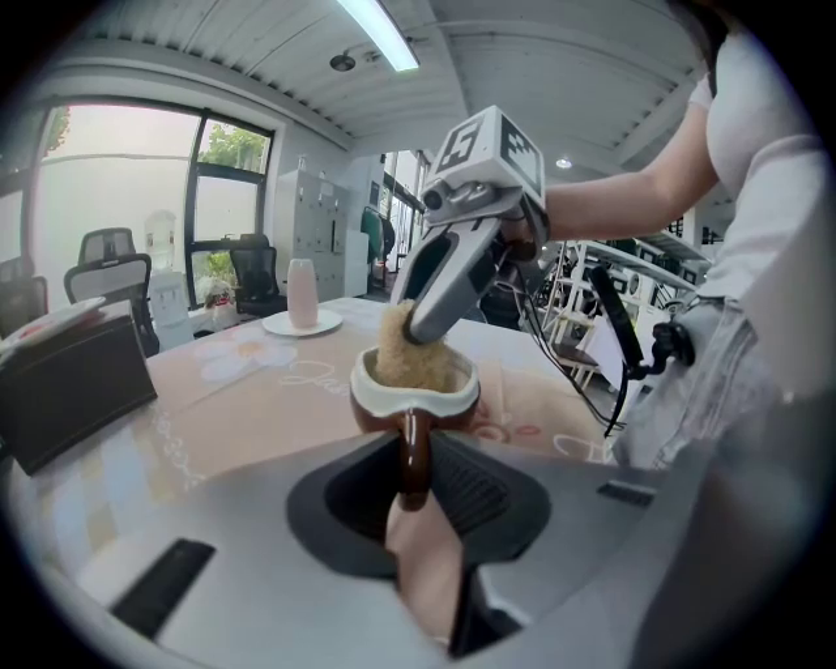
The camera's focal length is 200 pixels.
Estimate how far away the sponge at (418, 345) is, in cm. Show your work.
Physical size ~ 5.2 cm
Edge pixels: (379, 341), (450, 349)
Size in the image = sqrt((450 - 379)**2 + (349 - 341)**2) = 71 px
Depth = focal length * physical size / size in the image = 200 * 5.2 / 71 = 14.6 cm
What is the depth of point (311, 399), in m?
0.185
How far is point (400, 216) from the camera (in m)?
4.172
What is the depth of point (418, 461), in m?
0.095
